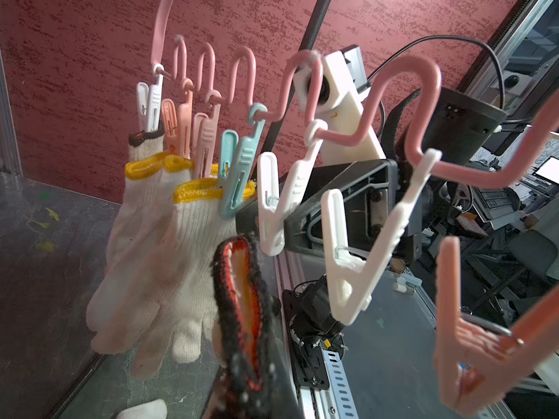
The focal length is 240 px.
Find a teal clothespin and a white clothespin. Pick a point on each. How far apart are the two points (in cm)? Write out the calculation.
Teal clothespin: pixel (233, 185), depth ≈ 15.5 cm
White clothespin: pixel (273, 213), depth ≈ 13.0 cm
Difference across the image ≈ 2.9 cm
Depth difference = 15.5 − 13.0 = 2.5 cm
Total distance = √(difference across the image² + depth difference²) = √(2.9² + 2.5²) = 3.8 cm
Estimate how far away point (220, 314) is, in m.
0.074
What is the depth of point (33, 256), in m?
0.443
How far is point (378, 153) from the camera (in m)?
0.174
